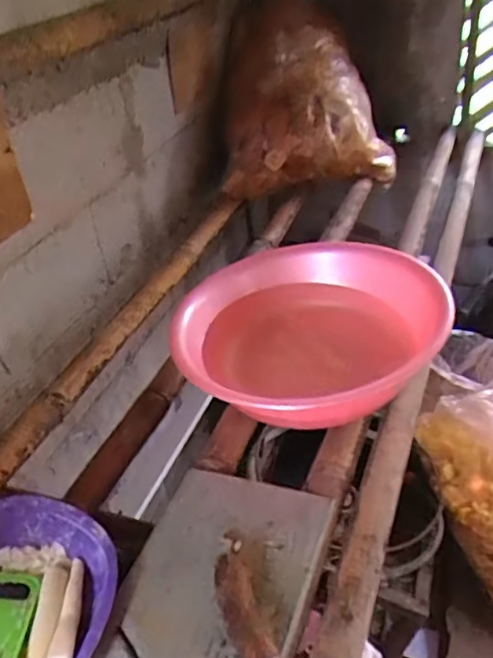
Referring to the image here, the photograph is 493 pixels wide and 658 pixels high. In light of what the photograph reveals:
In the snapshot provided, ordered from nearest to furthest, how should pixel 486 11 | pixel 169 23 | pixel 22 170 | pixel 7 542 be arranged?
1. pixel 7 542
2. pixel 22 170
3. pixel 169 23
4. pixel 486 11

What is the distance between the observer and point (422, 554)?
1304 millimetres

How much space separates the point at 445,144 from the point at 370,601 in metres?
1.297

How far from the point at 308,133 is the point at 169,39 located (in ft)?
1.248

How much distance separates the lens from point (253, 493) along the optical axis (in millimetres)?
756

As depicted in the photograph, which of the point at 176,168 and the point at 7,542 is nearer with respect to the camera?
the point at 7,542

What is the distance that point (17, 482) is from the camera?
1.137m

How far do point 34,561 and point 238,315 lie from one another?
487 millimetres

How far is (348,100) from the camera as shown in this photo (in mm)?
1366

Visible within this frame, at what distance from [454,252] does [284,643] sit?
35.41 inches

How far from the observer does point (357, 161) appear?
1473 millimetres

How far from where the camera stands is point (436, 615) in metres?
1.523

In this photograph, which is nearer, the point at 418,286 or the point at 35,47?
the point at 35,47

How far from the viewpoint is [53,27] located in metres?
0.913

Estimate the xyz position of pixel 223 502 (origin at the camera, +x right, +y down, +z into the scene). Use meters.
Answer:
(-0.029, 0.217, 0.749)

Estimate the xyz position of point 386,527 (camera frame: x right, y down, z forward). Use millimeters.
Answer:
(171, 242, 727)

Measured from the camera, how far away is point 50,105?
3.341ft

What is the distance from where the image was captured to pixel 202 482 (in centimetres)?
78.5

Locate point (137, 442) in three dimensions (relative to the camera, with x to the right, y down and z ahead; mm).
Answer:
(-170, 177, 937)

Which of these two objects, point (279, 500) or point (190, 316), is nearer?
point (279, 500)

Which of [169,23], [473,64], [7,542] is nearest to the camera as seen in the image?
[7,542]

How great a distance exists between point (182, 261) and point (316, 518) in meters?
0.720

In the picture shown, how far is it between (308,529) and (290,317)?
0.419 m
